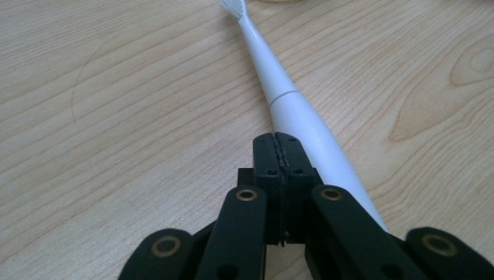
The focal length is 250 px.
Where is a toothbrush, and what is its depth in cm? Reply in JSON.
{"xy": [291, 99], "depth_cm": 10.6}
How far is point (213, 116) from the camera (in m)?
0.129
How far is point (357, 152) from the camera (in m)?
0.125
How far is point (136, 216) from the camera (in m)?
0.108
